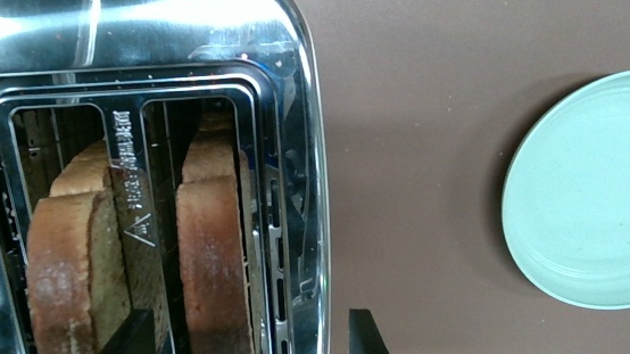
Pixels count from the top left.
In which direction, left or right, would the mint-green plate at x=572, y=182 travel across the frame if it were taken away from the middle? right
If the arm jogs its gripper a bit to the left in the camera image, does that move it toward or away from the toaster? toward
If horizontal pixel positions are counted from the image's right edge, is the toaster's value smaller or larger than the gripper's? larger
With col = 1 - int(2 * x / width), which index would the mint-green plate at x=572, y=182 get, column 1 or column 0? column 0
